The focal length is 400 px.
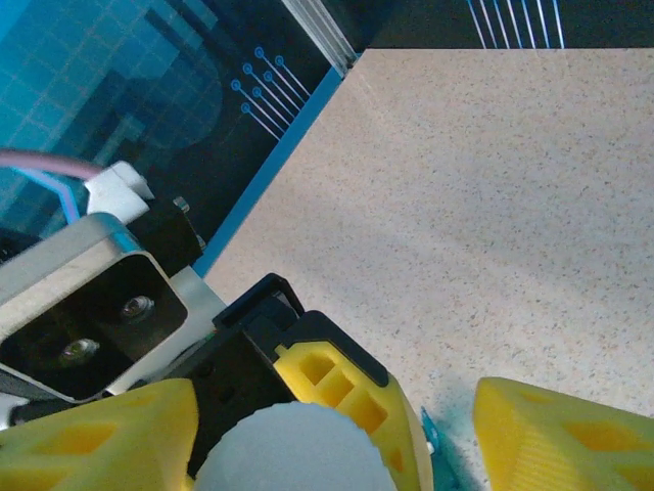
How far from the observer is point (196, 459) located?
15.0cm

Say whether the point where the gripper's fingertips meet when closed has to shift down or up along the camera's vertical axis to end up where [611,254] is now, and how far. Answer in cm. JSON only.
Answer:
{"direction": "up", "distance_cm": 3.0}

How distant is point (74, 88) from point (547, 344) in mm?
683

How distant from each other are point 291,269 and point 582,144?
0.398 meters

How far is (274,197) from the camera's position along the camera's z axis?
2.334 ft

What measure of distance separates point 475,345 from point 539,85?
331 millimetres

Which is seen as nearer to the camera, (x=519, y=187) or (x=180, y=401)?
(x=180, y=401)

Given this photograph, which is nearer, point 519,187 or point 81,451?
point 81,451

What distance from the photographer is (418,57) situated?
0.650 metres

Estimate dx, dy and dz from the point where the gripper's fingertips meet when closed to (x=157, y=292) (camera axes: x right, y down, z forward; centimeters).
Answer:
(-5.2, -2.2, 2.5)

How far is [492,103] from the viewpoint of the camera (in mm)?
519

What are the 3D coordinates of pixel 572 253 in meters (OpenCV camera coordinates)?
(0.233, 0.003, 0.379)

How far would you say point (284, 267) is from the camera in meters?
0.611

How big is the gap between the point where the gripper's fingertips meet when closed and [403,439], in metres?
0.037

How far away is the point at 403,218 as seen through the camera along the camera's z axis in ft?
1.708

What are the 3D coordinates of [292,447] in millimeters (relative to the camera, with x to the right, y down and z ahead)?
(-7, 39, 79)

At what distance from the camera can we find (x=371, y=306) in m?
0.487

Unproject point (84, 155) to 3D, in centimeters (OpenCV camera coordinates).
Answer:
(-37.6, -14.4, 61.0)

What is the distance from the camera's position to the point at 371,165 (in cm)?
60.1

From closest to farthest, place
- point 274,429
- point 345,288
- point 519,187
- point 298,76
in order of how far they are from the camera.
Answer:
point 274,429 < point 519,187 < point 345,288 < point 298,76

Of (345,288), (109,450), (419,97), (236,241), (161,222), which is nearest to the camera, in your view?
(109,450)

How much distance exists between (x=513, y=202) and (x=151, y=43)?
22.56 inches

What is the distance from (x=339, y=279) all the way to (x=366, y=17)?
465 millimetres

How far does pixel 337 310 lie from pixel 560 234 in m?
0.266

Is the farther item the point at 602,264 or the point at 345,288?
the point at 345,288

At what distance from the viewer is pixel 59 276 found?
0.319 feet

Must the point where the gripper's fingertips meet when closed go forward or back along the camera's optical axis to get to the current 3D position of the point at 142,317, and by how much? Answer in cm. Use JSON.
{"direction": "forward", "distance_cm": 2.6}
